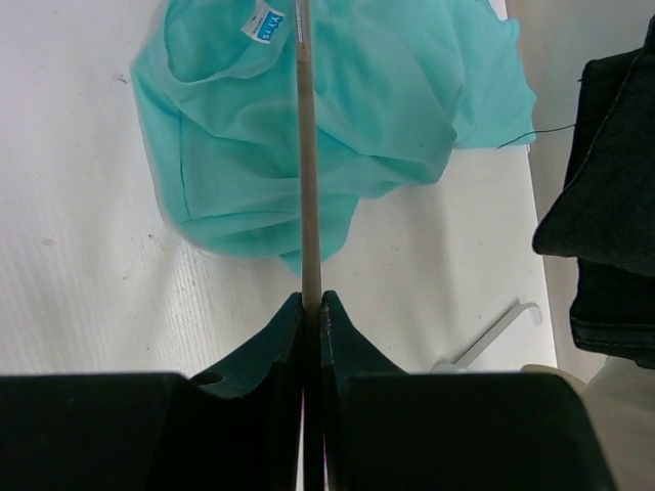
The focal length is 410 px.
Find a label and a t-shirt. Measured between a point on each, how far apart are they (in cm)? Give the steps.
Label: pixel (263, 23), depth ≈ 30.7 cm
T-shirt: pixel (379, 92), depth ≈ 35.5 cm
Difference in the image plane ≈ 10.1 cm
Depth difference = 35.5 - 30.7 = 4.8 cm
Straight-line distance = √(difference in the image plane² + depth difference²) = √(10.1² + 4.8²) = 11.2 cm
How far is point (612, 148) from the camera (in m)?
0.165
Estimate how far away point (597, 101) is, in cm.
18.5
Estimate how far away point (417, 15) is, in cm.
38.0
